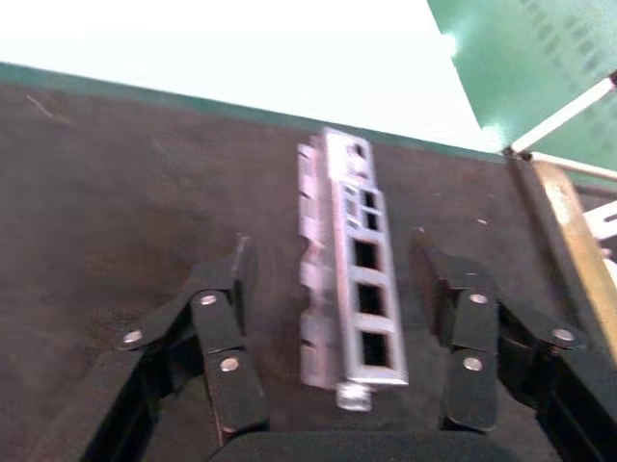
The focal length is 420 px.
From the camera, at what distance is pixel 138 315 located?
15.3cm

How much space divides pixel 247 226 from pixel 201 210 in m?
0.022

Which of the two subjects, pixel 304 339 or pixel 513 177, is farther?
pixel 513 177

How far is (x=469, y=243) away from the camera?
264 millimetres

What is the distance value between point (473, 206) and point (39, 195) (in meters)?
0.244

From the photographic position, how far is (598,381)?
89mm

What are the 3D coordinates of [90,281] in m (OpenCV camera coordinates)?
(-0.079, 0.018, 0.150)

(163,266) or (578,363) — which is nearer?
(578,363)

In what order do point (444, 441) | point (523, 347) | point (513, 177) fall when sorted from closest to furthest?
point (444, 441)
point (523, 347)
point (513, 177)

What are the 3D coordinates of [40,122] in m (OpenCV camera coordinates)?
(-0.106, -0.043, 0.165)

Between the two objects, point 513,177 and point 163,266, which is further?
point 513,177

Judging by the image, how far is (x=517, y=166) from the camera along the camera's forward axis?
322mm

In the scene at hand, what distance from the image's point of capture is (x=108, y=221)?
0.531 ft

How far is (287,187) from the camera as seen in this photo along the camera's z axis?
210 millimetres

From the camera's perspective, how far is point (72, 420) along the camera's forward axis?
8.1 centimetres

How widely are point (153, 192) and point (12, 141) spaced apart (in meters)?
0.053

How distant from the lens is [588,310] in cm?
29.1

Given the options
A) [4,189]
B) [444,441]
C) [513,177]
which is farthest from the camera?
[513,177]

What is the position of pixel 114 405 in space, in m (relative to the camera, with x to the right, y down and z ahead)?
(-0.040, 0.036, 0.085)

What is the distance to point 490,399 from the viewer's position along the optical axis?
0.083 meters

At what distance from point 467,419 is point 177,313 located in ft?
0.249

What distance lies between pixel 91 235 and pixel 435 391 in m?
0.172

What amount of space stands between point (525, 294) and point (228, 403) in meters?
0.243
